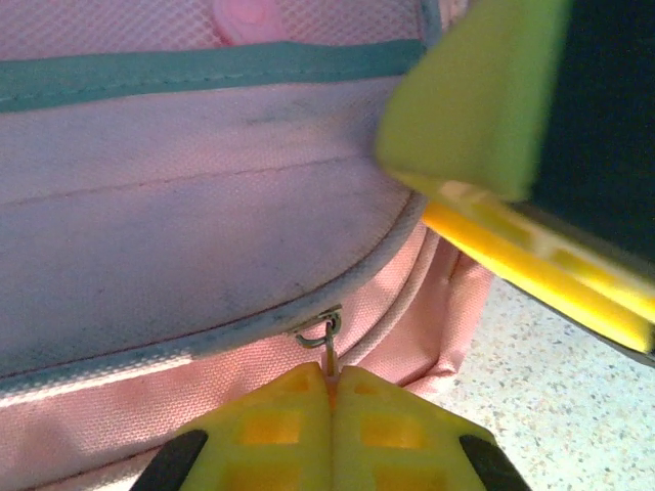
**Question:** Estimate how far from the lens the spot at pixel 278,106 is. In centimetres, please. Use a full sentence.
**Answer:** The distance between the lens and the spot at pixel 278,106 is 9.0 cm.

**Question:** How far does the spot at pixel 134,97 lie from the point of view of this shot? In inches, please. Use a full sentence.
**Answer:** The spot at pixel 134,97 sits 3.3 in from the camera.

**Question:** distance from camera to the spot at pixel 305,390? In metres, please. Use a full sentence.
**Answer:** In camera coordinates, the spot at pixel 305,390 has a depth of 0.079 m.

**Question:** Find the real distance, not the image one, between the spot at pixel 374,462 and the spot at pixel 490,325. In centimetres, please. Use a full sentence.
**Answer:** The spot at pixel 374,462 and the spot at pixel 490,325 are 17.9 cm apart.

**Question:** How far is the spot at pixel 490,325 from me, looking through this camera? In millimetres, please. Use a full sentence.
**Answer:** Along the camera's viewing axis, the spot at pixel 490,325 is 217 mm out.

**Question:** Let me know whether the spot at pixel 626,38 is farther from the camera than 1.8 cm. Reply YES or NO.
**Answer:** YES

